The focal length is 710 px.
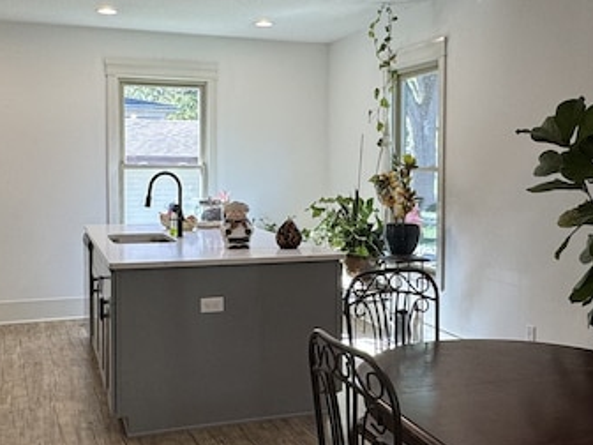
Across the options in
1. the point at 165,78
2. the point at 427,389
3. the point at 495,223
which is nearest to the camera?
the point at 427,389

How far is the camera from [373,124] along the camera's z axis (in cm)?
619

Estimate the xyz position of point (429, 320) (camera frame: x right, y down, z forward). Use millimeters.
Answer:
(1053, 767, 5572)

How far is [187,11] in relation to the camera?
18.7 ft

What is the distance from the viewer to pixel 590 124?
296 cm

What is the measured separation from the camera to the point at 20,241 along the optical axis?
6.38m

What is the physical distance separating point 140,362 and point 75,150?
10.9 feet

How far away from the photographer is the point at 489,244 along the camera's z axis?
4.51 m

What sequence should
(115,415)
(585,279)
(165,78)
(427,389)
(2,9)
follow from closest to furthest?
(427,389), (585,279), (115,415), (2,9), (165,78)

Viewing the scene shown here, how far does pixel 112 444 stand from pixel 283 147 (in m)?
4.04

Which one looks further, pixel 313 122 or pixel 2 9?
pixel 313 122

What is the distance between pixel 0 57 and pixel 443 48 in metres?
3.80

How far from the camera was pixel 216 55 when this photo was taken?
22.5ft

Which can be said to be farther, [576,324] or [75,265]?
[75,265]

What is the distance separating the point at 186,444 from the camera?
143 inches

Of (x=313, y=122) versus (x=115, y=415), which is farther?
(x=313, y=122)

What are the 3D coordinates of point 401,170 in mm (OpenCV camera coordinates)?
(785, -390, 5240)

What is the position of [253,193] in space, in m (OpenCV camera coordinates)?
(-0.42, -0.30, 7.11)

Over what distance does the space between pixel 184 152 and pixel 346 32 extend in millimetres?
1931

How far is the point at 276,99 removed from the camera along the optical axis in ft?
23.2

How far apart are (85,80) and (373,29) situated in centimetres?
261

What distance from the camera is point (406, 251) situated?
503 centimetres

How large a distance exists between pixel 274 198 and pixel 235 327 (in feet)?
11.4
